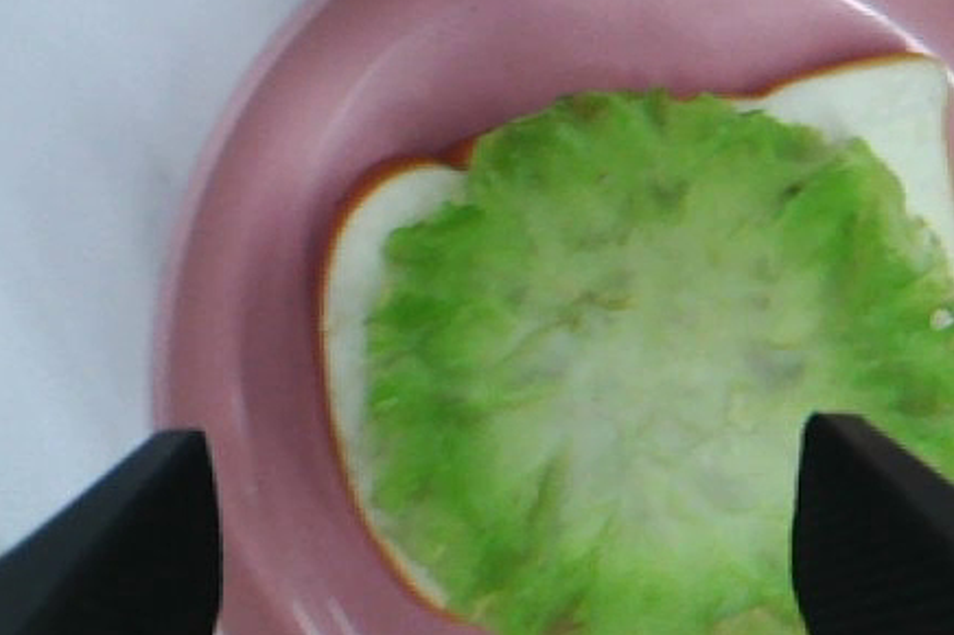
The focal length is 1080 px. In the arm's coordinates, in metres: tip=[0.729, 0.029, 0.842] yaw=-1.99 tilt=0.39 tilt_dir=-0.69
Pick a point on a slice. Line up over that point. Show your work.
Slice: at (587, 329)
Where the gripper would land: (443, 389)
Offset right in the image ≈ 0.026 m
Offset up in the image ≈ 0.012 m
Image right, in the arm's axes = (cos(yaw), sin(yaw)) = (cos(-1.99), sin(-1.99)) = (-0.407, -0.913)
Image up, in the arm's axes = (-sin(yaw), cos(yaw)) = (0.913, -0.407)
Move = offset right × image right + offset up × image up = 0.026 × (-0.407, -0.913) + 0.012 × (0.913, -0.407) = (0.000, -0.029) m
Target = tip + move = (0.729, 0.029) + (0.000, -0.029) = (0.729, 0.000) m
Length of the move = √(0.000² + (-0.029)²) = 0.029 m
Lined up before the move (within 0.02 m)? 0.029 ≥ 0.02, so no
